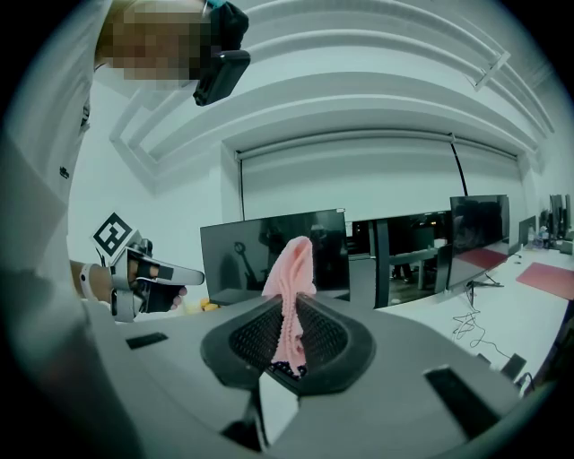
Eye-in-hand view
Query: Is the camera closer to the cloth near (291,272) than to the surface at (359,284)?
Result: Yes.
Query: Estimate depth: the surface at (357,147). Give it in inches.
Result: 30.9 inches.
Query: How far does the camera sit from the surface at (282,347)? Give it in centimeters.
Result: 9.4 centimeters.
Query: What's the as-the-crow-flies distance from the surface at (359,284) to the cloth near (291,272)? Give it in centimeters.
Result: 52.8 centimeters.
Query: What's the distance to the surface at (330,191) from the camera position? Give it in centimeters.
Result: 81.8 centimeters.
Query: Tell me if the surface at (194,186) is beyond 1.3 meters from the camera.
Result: No.
